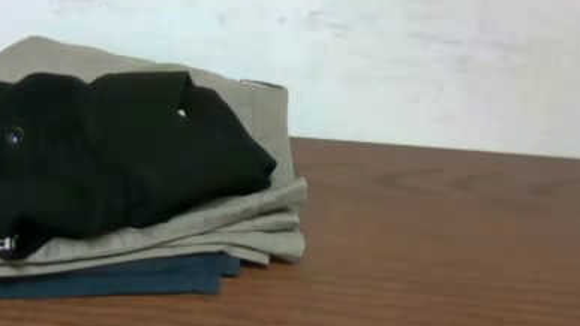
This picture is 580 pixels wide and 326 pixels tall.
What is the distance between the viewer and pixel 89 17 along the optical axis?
550 mm

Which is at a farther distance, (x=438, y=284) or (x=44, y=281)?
(x=438, y=284)

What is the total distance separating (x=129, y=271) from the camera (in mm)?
348

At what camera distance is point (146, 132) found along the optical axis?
0.382 meters

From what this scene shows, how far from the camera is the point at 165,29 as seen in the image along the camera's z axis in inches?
21.97

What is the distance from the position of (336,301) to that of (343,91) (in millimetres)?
310

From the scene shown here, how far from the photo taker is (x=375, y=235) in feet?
1.452

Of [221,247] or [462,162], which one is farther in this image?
[462,162]

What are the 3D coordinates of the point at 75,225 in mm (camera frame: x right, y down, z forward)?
(-141, 42, 331)

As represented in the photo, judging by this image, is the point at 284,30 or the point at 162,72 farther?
the point at 284,30

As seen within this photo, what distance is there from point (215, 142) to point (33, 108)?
0.131 meters

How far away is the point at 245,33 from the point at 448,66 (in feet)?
0.805

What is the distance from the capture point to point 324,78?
1.940 ft

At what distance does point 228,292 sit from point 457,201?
28.5cm

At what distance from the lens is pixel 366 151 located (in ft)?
1.990

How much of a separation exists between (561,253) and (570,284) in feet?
0.163

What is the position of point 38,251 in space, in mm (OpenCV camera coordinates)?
(-167, 60, 331)

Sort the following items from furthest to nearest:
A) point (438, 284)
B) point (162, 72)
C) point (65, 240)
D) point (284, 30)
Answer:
1. point (284, 30)
2. point (162, 72)
3. point (438, 284)
4. point (65, 240)

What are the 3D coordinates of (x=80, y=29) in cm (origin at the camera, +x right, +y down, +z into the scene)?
(-22.4, -14.3, 55.5)

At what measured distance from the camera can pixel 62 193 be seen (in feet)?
1.101

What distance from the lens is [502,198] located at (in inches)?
21.16

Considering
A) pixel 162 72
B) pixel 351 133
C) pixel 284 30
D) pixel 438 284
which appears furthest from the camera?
pixel 351 133

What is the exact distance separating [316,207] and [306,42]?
203mm
